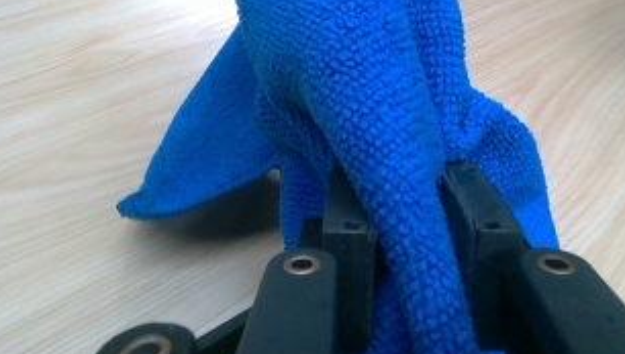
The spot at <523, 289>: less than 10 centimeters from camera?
Yes.
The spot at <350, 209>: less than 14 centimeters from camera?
Yes.
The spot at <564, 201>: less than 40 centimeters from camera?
Yes.
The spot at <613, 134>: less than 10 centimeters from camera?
No.
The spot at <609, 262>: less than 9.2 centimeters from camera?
No.
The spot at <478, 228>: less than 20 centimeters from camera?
Yes.
